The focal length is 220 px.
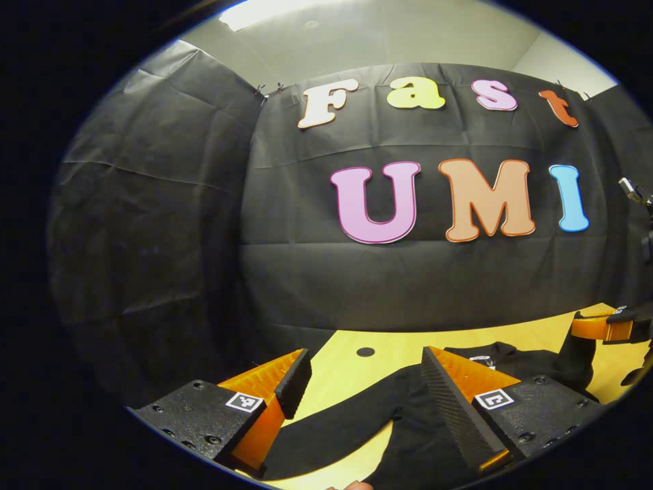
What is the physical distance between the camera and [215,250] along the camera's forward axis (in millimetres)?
695

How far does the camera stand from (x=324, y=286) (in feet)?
2.45

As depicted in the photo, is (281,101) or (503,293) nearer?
(503,293)

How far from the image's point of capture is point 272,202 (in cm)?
84.4

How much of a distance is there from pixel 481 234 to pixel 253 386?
0.70 metres

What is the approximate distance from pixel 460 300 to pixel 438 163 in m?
0.52

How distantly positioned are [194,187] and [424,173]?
74.9cm

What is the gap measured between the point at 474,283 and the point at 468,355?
0.29 m

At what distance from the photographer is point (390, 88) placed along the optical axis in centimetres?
64.1

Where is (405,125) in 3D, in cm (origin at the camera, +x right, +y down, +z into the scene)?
(25.9, -49.4, 62.7)

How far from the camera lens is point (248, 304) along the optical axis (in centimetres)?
87.7

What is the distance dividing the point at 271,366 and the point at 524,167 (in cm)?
85.2

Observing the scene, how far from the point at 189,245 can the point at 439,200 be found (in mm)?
789

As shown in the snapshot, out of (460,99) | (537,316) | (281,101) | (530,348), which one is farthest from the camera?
(281,101)

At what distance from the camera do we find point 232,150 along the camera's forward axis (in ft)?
2.53

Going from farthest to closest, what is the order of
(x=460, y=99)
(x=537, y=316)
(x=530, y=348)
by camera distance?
(x=460, y=99)
(x=537, y=316)
(x=530, y=348)

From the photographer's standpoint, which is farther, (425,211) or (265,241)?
(265,241)

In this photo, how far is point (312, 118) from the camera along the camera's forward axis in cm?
78.5

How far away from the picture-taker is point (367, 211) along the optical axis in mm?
691

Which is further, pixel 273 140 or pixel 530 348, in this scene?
pixel 273 140

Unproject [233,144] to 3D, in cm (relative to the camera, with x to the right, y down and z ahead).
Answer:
(-42.1, -48.0, 77.4)

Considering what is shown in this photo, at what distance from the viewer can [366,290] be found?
69.2 centimetres

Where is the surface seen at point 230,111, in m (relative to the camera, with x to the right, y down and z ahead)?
(-0.460, -0.650, 0.698)
